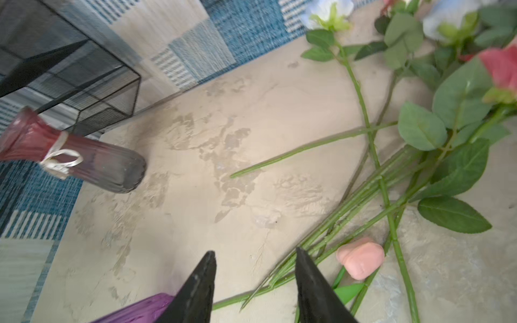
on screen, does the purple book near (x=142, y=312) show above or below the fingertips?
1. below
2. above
1
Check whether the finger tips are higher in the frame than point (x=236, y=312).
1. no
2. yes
2
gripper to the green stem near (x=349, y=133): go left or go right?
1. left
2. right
2
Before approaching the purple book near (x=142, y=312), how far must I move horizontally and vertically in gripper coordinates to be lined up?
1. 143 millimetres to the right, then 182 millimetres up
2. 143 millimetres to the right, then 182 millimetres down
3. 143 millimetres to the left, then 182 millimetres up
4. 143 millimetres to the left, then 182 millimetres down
4
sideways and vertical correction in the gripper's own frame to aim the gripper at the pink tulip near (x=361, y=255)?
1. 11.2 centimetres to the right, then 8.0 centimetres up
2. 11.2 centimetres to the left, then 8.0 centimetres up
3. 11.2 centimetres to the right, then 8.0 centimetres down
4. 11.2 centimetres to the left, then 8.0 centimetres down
3
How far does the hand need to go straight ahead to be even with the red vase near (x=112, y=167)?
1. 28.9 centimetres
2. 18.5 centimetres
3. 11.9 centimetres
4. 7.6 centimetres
1
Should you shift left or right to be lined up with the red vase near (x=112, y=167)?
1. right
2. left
2
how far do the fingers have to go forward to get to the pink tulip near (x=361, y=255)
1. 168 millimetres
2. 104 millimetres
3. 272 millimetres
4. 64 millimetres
4
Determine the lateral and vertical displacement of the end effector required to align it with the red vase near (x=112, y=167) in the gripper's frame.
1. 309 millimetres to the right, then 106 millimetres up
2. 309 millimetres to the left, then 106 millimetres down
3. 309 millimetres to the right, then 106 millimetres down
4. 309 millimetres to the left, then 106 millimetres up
2
